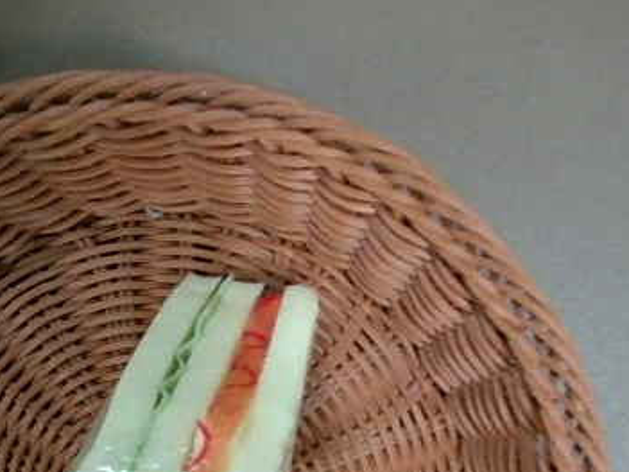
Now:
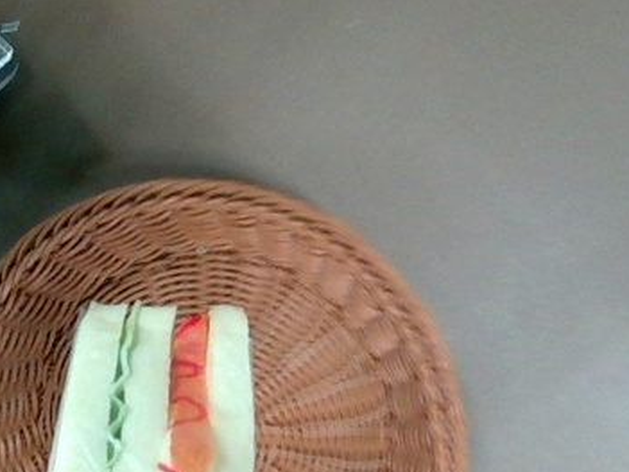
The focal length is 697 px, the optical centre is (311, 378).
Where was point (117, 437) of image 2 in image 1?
moved
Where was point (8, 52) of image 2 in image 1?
out of view
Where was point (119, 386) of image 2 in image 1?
moved
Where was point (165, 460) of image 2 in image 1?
moved
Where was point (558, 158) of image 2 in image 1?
out of view
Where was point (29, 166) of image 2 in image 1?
out of view
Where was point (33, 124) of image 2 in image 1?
out of view
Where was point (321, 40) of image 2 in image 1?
out of view
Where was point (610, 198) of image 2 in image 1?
out of view
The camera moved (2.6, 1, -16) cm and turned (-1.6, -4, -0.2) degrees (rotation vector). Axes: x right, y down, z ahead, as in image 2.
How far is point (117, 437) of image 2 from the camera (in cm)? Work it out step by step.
Match in image 1: it moved, so can't triangulate
Depth by eye ≈ 16.6 cm
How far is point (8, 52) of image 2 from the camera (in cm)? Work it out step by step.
Match in image 1: out of view, so can't triangulate
Depth by eye ≈ 32.5 cm
